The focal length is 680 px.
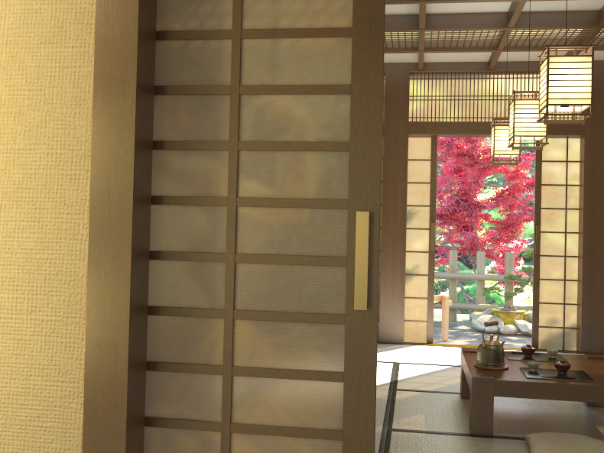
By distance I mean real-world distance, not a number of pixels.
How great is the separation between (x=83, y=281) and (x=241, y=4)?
3.31ft

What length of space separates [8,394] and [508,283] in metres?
8.45

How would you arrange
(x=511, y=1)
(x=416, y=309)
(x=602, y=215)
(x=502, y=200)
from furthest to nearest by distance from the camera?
(x=502, y=200) > (x=416, y=309) > (x=602, y=215) > (x=511, y=1)

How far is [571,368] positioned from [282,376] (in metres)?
2.95

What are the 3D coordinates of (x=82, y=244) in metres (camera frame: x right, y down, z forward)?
(-0.68, 0.06, 2.13)

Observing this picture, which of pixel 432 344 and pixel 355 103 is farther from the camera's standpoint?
pixel 432 344

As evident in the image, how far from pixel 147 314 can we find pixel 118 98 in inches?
26.8

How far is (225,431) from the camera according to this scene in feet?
7.15

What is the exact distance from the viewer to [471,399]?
13.4 feet

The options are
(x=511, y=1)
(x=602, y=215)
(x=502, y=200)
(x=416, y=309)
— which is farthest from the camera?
(x=502, y=200)

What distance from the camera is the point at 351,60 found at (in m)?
2.12

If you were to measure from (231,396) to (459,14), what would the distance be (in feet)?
14.4

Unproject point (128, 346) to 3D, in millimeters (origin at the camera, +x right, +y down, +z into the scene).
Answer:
(-519, 359, 2050)

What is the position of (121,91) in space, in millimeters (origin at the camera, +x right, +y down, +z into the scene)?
(-544, -410, 2054)

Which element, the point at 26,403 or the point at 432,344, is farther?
the point at 432,344

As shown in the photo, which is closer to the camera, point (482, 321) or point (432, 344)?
point (432, 344)

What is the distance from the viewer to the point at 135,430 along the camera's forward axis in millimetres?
2119

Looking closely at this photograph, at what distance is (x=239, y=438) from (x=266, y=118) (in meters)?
1.02

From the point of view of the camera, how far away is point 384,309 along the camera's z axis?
23.6ft

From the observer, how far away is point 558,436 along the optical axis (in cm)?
381

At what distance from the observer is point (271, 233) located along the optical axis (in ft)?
7.09

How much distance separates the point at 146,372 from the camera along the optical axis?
7.32ft

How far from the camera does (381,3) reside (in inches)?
82.4
